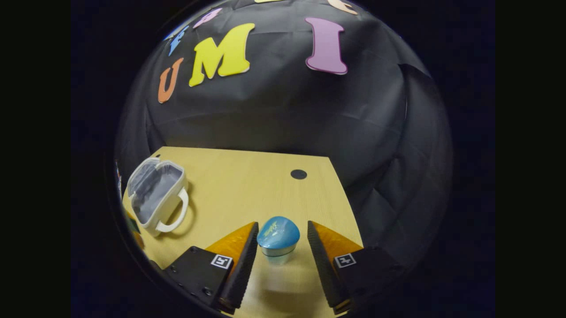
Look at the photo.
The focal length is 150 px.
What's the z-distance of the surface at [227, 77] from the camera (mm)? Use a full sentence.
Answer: From the lens, the surface at [227, 77] is about 404 millimeters away.
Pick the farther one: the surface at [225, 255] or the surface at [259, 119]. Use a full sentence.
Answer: When the surface at [225, 255] and the surface at [259, 119] are compared by camera distance, the farther is the surface at [259, 119].
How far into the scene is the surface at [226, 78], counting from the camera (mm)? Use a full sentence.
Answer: The distance between the camera and the surface at [226, 78] comes out to 407 millimeters.
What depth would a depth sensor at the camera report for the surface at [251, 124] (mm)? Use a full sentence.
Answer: The range from the camera to the surface at [251, 124] is 511 millimeters.
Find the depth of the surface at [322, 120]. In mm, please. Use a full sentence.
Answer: The surface at [322, 120] is at a depth of 478 millimeters.
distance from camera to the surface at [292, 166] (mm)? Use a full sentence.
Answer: Along the camera's viewing axis, the surface at [292, 166] is 491 millimeters out.
